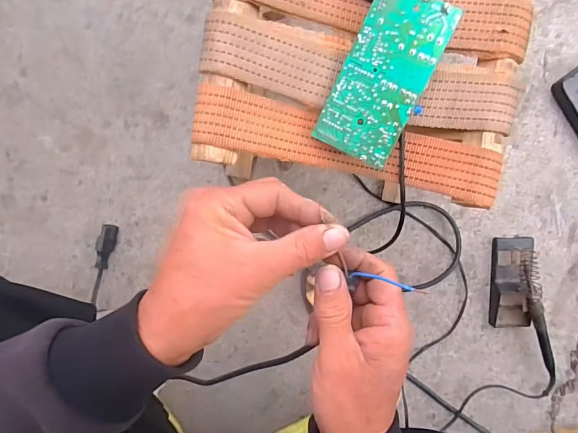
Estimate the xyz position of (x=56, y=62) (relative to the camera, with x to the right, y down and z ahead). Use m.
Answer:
(-0.320, -0.214, 0.614)

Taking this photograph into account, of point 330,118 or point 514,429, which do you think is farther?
point 514,429

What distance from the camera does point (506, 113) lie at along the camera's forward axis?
0.35m

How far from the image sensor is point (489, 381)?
0.66 m

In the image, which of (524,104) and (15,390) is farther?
(524,104)

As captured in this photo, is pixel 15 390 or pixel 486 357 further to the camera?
pixel 486 357

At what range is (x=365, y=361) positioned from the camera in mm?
252

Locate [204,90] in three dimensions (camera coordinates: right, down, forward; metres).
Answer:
(-0.066, -0.102, 0.346)

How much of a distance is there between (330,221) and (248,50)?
0.17 meters

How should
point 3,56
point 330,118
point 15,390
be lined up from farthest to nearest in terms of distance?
point 3,56 → point 330,118 → point 15,390

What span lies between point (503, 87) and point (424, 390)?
1.679 feet

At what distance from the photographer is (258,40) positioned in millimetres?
340

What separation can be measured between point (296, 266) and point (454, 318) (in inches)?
19.86

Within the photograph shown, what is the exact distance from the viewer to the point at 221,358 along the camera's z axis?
0.65 metres

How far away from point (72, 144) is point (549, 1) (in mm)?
755

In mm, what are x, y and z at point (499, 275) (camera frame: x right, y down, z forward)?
(338, 95, 632)

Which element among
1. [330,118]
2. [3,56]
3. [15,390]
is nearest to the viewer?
[15,390]

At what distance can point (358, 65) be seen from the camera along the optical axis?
338 mm

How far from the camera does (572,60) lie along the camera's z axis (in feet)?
2.03

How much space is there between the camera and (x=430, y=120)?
0.36 m

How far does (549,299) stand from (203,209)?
2.132ft

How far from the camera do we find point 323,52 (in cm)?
35.1

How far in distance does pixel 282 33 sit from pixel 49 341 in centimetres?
27.6
